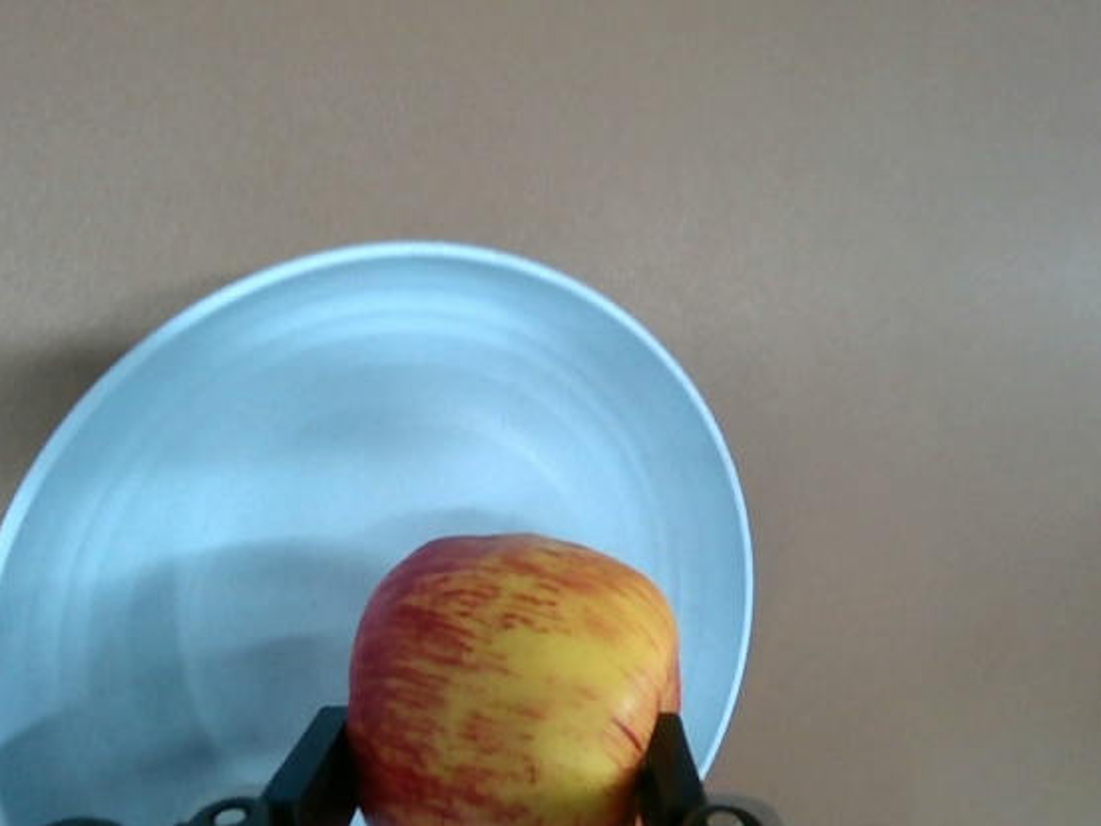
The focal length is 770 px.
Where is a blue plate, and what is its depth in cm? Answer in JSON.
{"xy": [303, 458], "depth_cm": 19.4}
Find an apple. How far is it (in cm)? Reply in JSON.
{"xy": [510, 719], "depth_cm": 12.7}
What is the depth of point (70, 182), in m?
0.17
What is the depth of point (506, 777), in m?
0.12
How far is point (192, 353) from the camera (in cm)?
17.0
